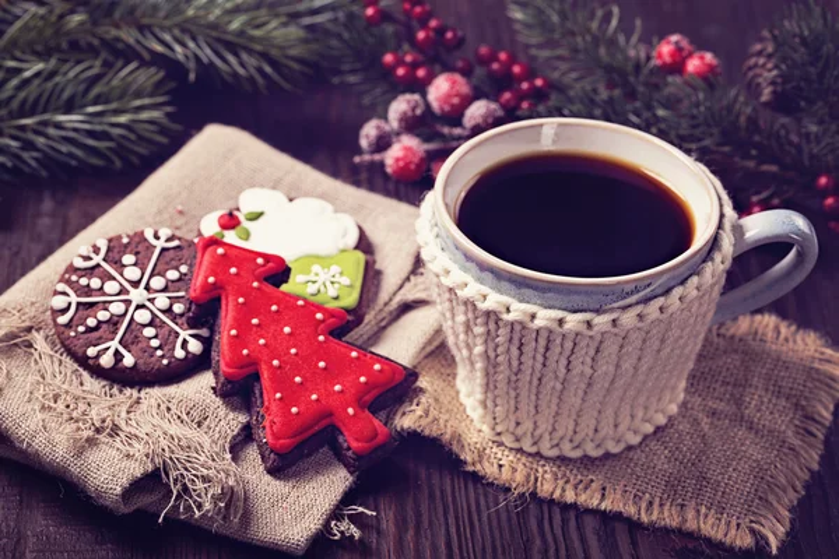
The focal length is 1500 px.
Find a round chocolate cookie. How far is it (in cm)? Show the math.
Position in the image: (130, 308)
Edge pixels: (105, 239), (158, 380)
Apparent size = √((158 - 105)² + (380 - 239)²) = 151 px
Real size ≈ 5.1 cm
Distance = focal length × real size / apparent size = 1500 × 5.1 / 151 = 50.7 cm
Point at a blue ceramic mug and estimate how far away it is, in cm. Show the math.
Position in the image: (624, 284)
Edge pixels: (436, 186), (814, 259)
Apparent size = √((814 - 436)² + (259 - 186)²) = 385 px
Real size ≈ 12.1 cm
Distance = focal length × real size / apparent size = 1500 × 12.1 / 385 = 47.1 cm
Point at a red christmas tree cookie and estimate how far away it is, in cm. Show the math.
Position in the image: (292, 352)
Edge pixels: (197, 243), (376, 447)
Apparent size = √((376 - 197)² + (447 - 243)²) = 271 px
Real size ≈ 8.9 cm
Distance = focal length × real size / apparent size = 1500 × 8.9 / 271 = 49.3 cm
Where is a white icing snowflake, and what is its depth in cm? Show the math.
Position in the image: (129, 299)
Edge pixels: (73, 264), (207, 336)
Apparent size = √((207 - 73)² + (336 - 264)²) = 152 px
Real size ≈ 5.2 cm
Distance = focal length × real size / apparent size = 1500 × 5.2 / 152 = 51.3 cm
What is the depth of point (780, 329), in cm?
54.1
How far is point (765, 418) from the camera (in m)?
0.516
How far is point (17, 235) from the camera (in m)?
0.574
